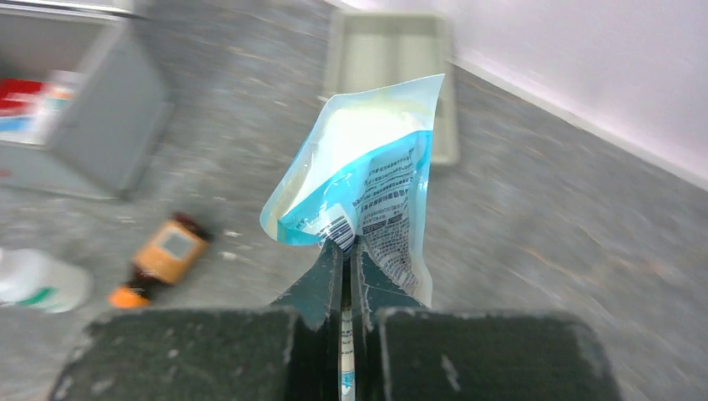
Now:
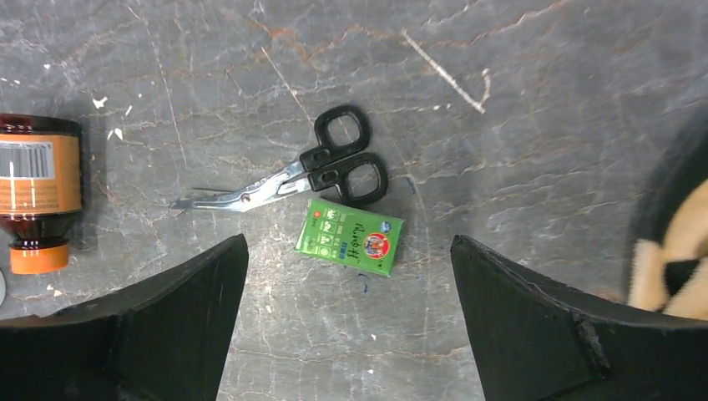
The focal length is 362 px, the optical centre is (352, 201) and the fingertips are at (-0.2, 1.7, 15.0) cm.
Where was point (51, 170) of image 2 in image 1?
[185, 257]
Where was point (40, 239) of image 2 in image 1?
[144, 289]
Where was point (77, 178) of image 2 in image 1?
[188, 266]
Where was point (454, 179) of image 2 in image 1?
out of view
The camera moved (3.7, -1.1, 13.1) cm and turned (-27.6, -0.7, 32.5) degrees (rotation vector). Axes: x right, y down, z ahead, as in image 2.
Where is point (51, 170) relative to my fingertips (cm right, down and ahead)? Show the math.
In image 1: (185, 257)
Lens distortion: small
With the camera's turn undone = (185, 257) rotated by (27.6, 0.7, -32.5) degrees = (200, 169)
Parallax in x = 200 - 51 = 149 px
Pixels from centre = 200 - 352 = -152 px
Depth = (focal length × move right - pixels from centre × move ahead) / parallax = (362 × 3.7 - (-152) × 13.1) / 149 = (1339.4 - (-1991.2)) / 149 = 3330.6 / 149 = 22.4 cm
Right of the camera ≈ -18.9 cm
Down from the camera ≈ -1.9 cm
From the fingertips = (right, down, depth) - fingertips = (-18.9, -1.9, 22.4) - (-0.2, 1.7, 15.0) = (-18.7, -3.6, 7.4) cm
If I closed now, would that point be between the fingertips? no
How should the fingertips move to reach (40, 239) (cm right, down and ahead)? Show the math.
In image 1: (144, 289)
Lens distortion: small
With the camera's turn undone = (144, 289) rotated by (27.6, 0.7, -32.5) degrees = (191, 212)
Parallax in x = 191 - 40 = 151 px
Pixels from centre = 191 - 352 = -161 px
Depth = (focal length × move right - pixels from centre × move ahead) / parallax = (362 × 3.7 - (-161) × 13.1) / 151 = (1339.4 - (-2109.1)) / 151 = 3448.5 / 151 = 22.8 cm
Right of the camera ≈ -19.9 cm
Down from the camera ≈ 2.4 cm
From the fingertips = (right, down, depth) - fingertips = (-19.9, 2.4, 22.8) - (-0.2, 1.7, 15.0) = (-19.7, 0.7, 7.8) cm
If I closed now, would that point be between the fingertips? no
